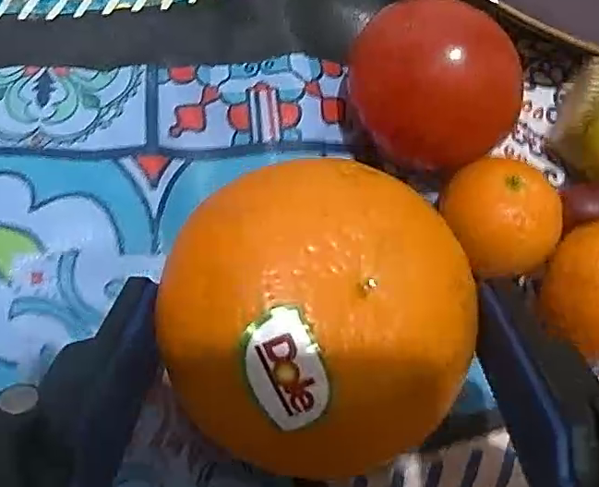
Along the viewing direction, how far away is the large orange seen at (x=317, y=318)?
The estimated depth of the large orange seen at (x=317, y=318) from the camera is 9.2 cm.

depth of the tomato seen at (x=437, y=82)
The distance between the lens and the tomato seen at (x=437, y=82) is 13.5 cm.

For this image, determine the depth of the spot at pixel (x=437, y=175).
Seen from the camera, the spot at pixel (x=437, y=175) lies at a depth of 15.5 cm.

Which one is more in the foreground, the spot at pixel (x=184, y=435) or the spot at pixel (x=311, y=381)?
Comparing how far the spot at pixel (x=184, y=435) and the spot at pixel (x=311, y=381) are from the camera, the nearer is the spot at pixel (x=311, y=381).

I want the one farther from the camera, the spot at pixel (x=152, y=345) or the spot at pixel (x=60, y=179).
Between the spot at pixel (x=60, y=179) and the spot at pixel (x=152, y=345), the one that lies farther from the camera is the spot at pixel (x=60, y=179).

Depth-wise, which is further back, the spot at pixel (x=188, y=260) or the spot at pixel (x=581, y=439)?
Of the spot at pixel (x=188, y=260) and the spot at pixel (x=581, y=439), the camera is farther from the spot at pixel (x=188, y=260).

Can you estimate how far the tomato seen at (x=437, y=82) is from the spot at pixel (x=311, y=381)?
Measured in 3D, the distance from the spot at pixel (x=311, y=381) to the tomato seen at (x=437, y=82) is 8.3 cm.

